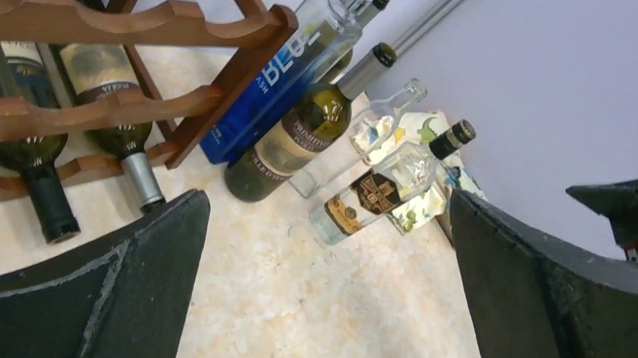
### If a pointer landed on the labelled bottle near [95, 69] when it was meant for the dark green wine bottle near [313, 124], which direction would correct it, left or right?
right

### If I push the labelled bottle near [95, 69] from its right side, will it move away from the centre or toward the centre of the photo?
away from the centre

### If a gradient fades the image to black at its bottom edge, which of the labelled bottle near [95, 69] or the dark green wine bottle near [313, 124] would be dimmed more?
the dark green wine bottle

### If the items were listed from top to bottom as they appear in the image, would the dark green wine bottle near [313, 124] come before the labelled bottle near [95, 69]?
no

